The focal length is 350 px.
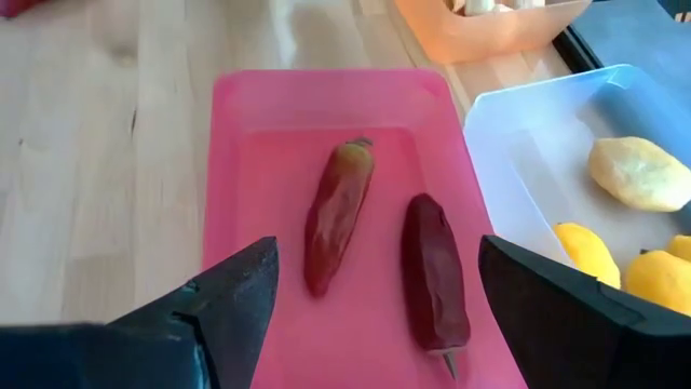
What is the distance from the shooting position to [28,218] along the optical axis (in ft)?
0.876

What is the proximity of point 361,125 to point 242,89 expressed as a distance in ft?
0.376

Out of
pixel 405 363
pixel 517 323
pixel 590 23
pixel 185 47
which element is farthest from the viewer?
pixel 590 23

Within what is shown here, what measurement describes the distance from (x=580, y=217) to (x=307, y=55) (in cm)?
31.3

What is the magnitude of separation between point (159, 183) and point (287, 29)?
22.2 cm

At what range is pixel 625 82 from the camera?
333 mm

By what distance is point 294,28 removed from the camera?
395 mm

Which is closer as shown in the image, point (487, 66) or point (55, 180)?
point (55, 180)

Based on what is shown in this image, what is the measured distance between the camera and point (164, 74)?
34.5 centimetres

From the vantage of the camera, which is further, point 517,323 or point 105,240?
point 105,240

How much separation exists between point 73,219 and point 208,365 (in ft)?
0.913

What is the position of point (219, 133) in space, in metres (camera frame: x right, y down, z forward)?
(-0.092, -0.044, 0.257)

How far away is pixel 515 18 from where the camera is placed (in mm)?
360

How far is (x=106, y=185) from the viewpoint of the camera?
0.938 feet

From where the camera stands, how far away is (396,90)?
306mm

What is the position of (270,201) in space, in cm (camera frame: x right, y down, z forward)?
(-6.2, 0.7, 29.4)

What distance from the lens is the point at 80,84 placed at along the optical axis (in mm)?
329
